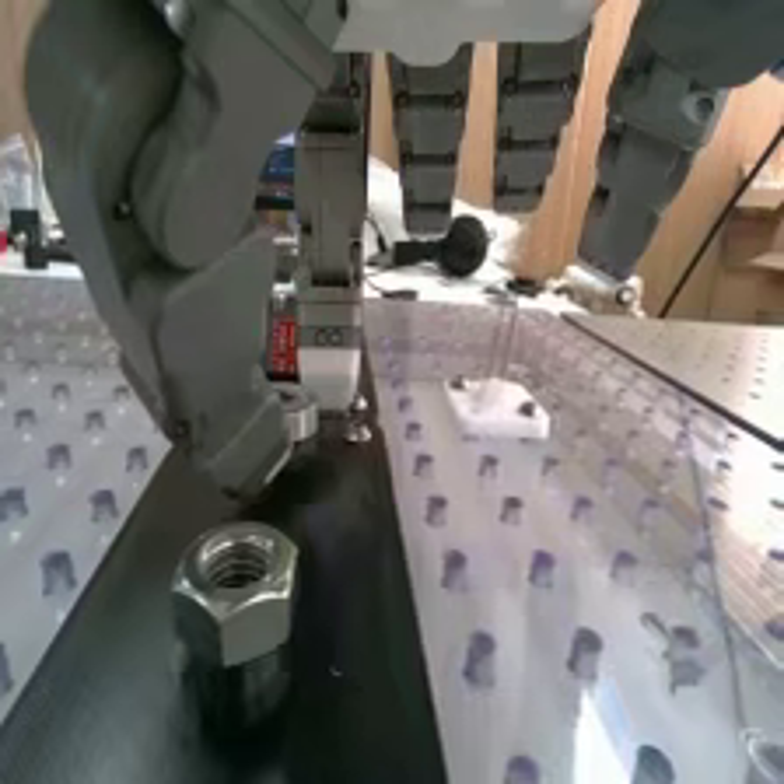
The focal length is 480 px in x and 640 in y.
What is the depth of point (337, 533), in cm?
11.8
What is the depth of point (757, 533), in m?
0.149
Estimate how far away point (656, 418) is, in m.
0.227
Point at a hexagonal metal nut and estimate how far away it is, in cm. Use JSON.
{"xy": [232, 593], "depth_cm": 7.2}
